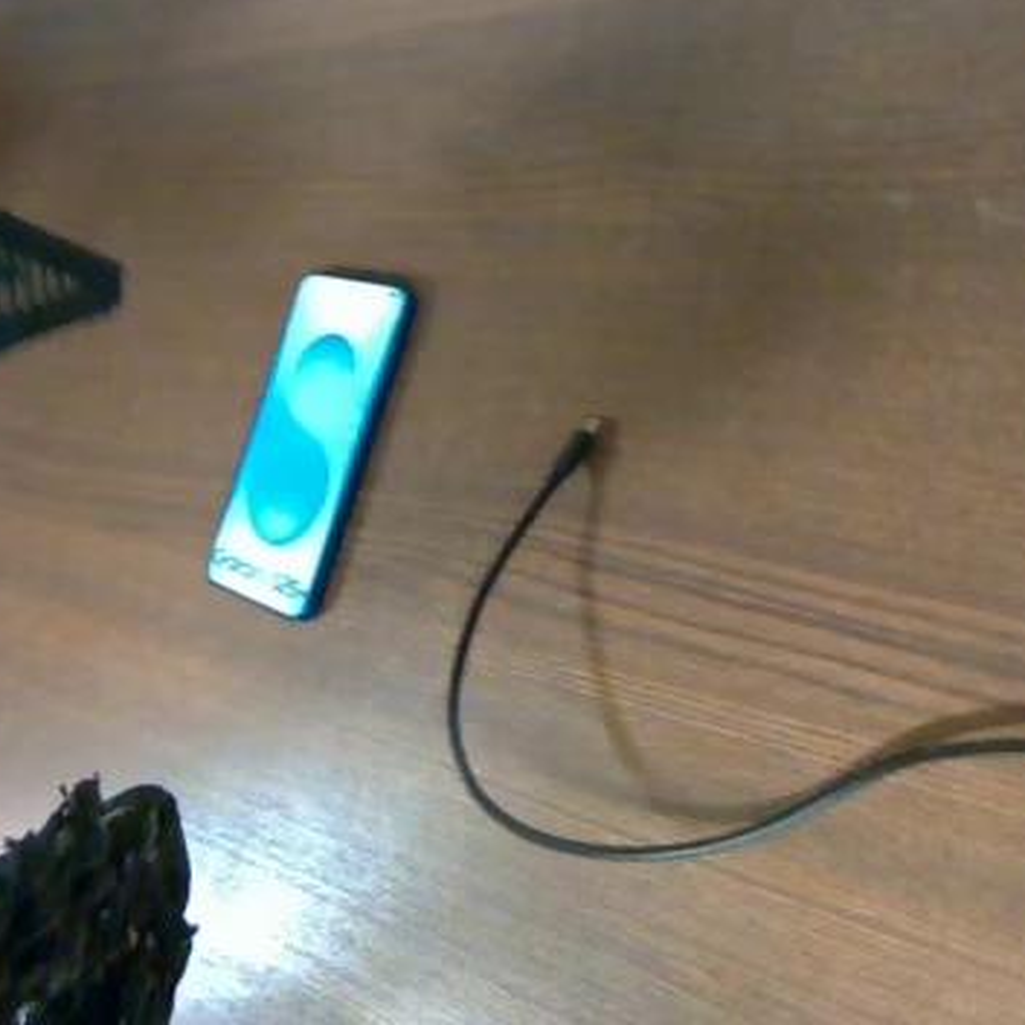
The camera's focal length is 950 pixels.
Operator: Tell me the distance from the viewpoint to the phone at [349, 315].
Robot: 44.4 centimeters, roughly.
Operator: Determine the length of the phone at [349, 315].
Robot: Looks like 16.1 centimeters.
